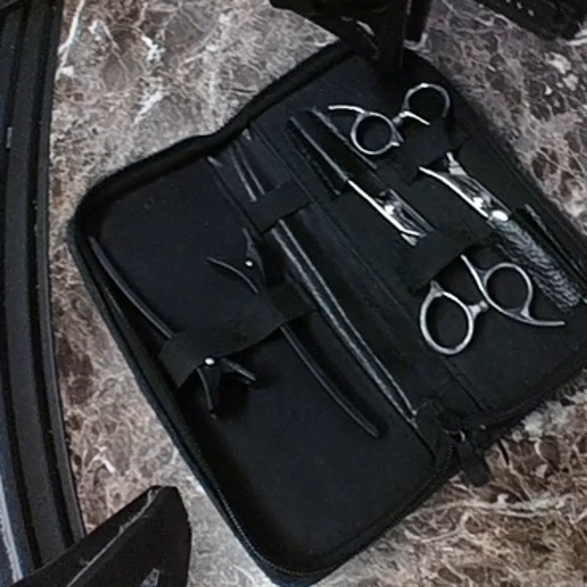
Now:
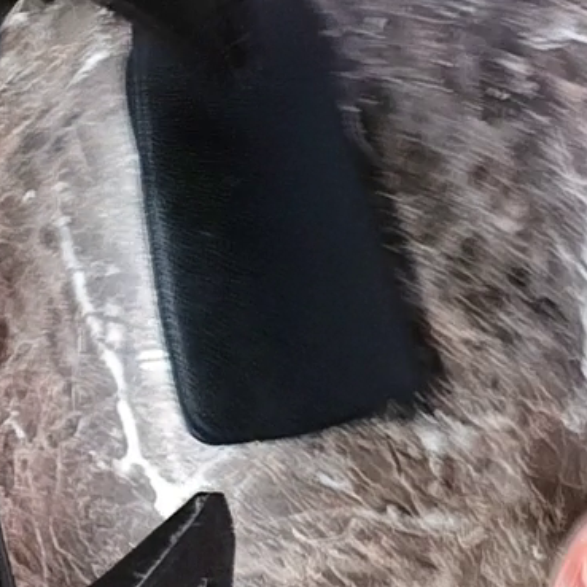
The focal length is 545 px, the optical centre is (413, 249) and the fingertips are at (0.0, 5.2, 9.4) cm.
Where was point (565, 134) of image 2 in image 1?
out of view
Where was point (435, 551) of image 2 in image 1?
[547, 535]
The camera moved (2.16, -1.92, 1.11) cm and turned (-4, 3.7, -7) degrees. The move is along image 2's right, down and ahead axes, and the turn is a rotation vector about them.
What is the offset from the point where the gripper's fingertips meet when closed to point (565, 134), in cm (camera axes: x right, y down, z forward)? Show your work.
Match in image 1: out of view, so can't triangulate
Estimated depth: about 28.1 cm
Right of the camera: about 8.2 cm
Down from the camera: about -6.2 cm
Offset = (right, down, depth) - fingertips = (8.2, -6.2, 28.1) - (0.0, 5.2, 9.4) = (8.2, -11.4, 18.7) cm
Would closing now pinch that exact spot? no
